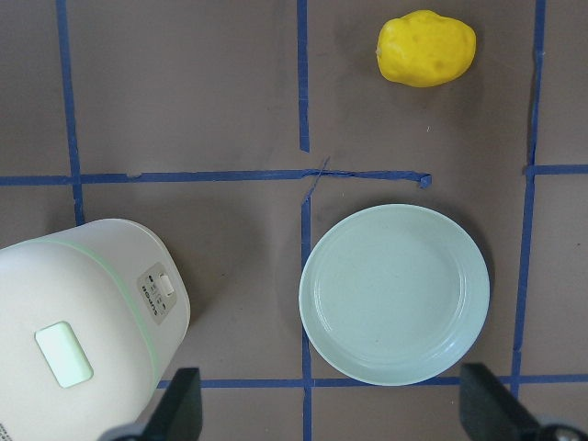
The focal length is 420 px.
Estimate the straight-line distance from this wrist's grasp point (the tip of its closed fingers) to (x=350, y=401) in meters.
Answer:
0.368

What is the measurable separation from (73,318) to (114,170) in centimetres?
20.7

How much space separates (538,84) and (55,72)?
1.621 ft

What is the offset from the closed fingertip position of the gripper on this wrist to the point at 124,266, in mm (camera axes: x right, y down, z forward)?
(-149, -21, 177)

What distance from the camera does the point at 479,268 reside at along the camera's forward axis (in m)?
0.442

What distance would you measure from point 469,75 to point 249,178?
0.248 meters

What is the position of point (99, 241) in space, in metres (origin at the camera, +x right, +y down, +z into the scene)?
(-0.161, 0.019, 0.342)

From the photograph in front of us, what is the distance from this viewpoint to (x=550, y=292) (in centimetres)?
46.6

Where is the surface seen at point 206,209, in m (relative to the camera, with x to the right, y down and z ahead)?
(-0.100, -0.009, 0.456)

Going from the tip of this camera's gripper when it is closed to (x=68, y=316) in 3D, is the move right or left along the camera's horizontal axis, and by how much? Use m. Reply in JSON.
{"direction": "left", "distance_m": 0.167}

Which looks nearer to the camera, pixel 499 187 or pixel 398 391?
pixel 499 187

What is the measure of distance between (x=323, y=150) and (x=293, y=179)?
44mm

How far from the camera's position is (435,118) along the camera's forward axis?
0.437 metres

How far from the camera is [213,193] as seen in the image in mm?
453

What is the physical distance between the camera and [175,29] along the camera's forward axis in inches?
16.77

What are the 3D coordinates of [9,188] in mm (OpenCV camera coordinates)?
(-313, -31, 456)

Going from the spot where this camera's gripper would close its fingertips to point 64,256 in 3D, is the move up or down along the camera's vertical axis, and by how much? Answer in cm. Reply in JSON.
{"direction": "up", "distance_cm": 3.3}

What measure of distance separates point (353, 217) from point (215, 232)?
0.490 ft

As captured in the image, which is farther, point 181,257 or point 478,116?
point 181,257

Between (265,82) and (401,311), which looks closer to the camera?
(265,82)

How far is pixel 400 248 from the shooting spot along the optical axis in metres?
0.451

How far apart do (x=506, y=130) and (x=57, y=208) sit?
1.584 feet

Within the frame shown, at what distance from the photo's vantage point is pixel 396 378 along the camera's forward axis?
46.3cm

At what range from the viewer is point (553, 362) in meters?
0.480

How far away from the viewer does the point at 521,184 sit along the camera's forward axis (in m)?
0.447
